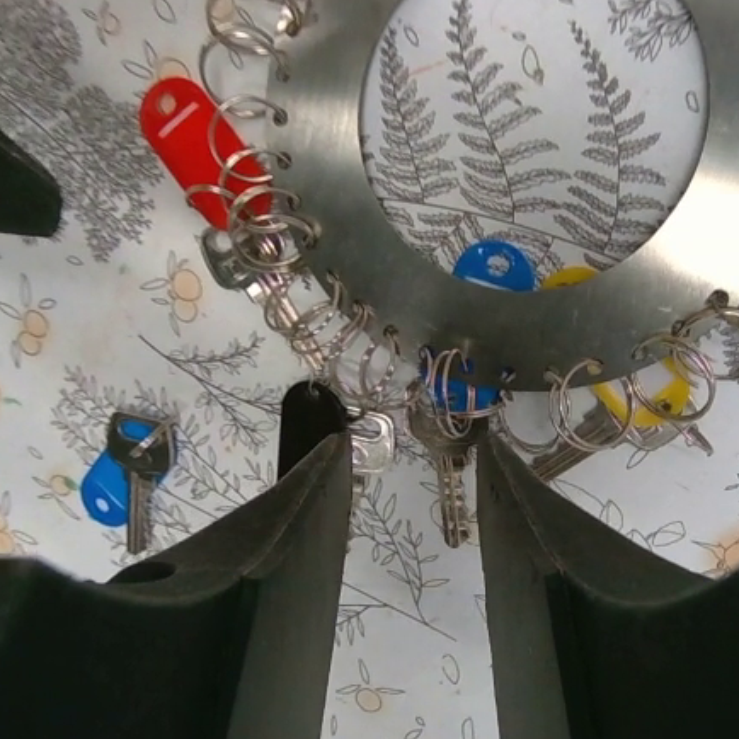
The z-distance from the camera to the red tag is 19.0 centimetres.
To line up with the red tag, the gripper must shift left.
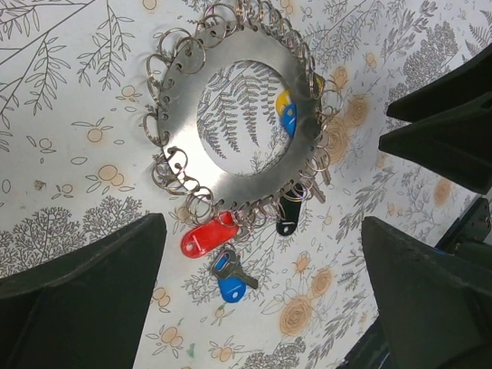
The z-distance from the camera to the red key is 26.6 centimetres.
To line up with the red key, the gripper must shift left.
